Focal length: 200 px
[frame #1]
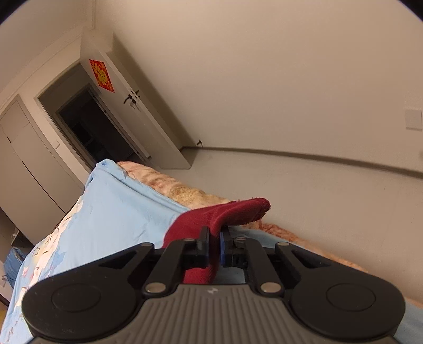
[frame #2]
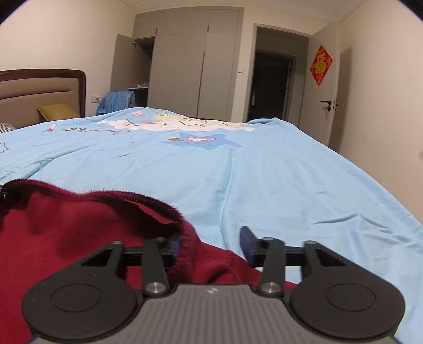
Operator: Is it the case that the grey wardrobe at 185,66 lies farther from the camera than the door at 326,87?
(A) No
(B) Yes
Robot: B
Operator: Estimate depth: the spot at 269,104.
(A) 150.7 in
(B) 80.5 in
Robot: A
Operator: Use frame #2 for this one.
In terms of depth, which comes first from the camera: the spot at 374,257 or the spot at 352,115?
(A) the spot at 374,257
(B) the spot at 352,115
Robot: A
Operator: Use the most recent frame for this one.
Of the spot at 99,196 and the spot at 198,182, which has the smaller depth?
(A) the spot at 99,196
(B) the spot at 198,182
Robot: A
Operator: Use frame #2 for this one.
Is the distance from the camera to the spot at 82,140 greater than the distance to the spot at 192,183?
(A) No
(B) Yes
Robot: B
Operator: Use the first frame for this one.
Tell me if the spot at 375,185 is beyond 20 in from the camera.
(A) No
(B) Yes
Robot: B
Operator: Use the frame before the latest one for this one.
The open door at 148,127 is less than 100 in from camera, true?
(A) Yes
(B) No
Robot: A
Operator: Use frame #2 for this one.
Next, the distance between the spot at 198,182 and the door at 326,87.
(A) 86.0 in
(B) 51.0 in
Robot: A
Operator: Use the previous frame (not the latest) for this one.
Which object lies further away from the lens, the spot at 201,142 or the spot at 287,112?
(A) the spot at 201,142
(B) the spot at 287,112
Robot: A
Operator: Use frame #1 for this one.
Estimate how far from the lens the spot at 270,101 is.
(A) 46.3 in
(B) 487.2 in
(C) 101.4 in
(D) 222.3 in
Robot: A
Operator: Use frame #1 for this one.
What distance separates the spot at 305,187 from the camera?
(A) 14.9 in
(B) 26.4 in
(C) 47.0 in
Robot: C
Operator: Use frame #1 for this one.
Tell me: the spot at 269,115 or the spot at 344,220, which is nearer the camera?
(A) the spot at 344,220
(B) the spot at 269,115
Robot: A
